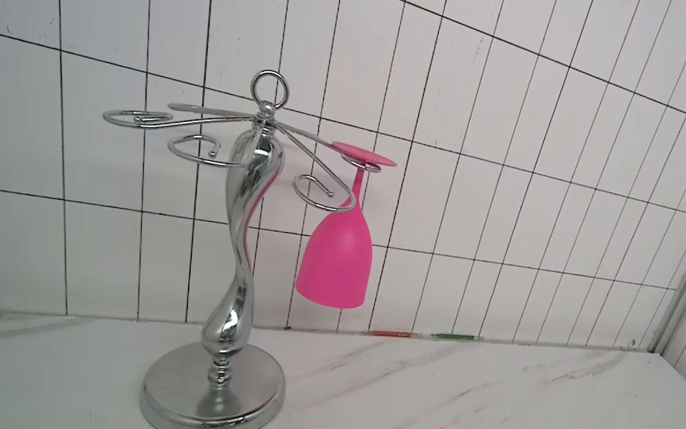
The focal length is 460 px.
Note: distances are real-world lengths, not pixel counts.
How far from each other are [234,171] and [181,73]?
8.11 inches

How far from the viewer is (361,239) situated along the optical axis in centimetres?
55.3

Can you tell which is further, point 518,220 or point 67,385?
point 518,220

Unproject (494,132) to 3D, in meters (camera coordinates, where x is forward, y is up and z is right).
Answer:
(0.688, 0.117, 0.233)

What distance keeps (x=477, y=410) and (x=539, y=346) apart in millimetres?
258

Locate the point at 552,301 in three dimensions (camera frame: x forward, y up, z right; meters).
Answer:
(0.817, -0.156, 0.404)

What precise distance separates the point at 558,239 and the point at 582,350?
8.62 inches

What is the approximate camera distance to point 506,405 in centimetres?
61.4

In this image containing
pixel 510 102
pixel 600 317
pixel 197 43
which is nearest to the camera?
pixel 197 43

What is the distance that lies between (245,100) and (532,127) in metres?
0.408

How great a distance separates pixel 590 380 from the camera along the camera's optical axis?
70.5 cm

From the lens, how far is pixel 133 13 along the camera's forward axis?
1.991 feet

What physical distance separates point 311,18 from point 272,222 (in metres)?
0.252

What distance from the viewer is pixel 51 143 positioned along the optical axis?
0.638 meters

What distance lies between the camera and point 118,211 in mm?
670

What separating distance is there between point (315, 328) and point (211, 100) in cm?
33.3

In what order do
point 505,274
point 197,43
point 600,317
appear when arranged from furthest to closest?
point 600,317 → point 505,274 → point 197,43

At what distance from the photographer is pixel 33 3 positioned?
23.57 inches

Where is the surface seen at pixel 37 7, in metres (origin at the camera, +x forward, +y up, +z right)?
(0.600, 0.190, -0.295)

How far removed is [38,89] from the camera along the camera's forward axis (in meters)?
0.620

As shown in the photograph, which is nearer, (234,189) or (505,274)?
(234,189)

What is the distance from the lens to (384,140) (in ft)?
2.227

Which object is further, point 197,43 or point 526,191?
point 526,191
